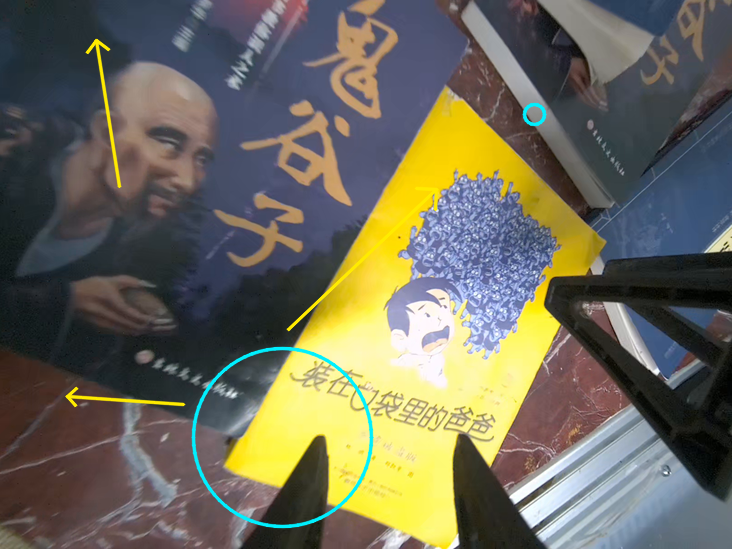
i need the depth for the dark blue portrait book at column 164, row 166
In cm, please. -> 13.1 cm
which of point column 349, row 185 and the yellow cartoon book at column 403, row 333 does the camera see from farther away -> the yellow cartoon book at column 403, row 333
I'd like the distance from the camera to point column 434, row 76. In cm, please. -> 14.6 cm
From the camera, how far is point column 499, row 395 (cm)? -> 18.6 cm
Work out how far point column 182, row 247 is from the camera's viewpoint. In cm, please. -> 13.6 cm
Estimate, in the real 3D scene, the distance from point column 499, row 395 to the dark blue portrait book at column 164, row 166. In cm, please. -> 20.7 cm
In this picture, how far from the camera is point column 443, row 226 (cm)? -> 16.6 cm
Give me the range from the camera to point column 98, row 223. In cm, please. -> 12.9 cm
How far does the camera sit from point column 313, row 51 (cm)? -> 13.5 cm
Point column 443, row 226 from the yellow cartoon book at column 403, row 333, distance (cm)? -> 5.9 cm
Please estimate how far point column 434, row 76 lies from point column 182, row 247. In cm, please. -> 13.6 cm
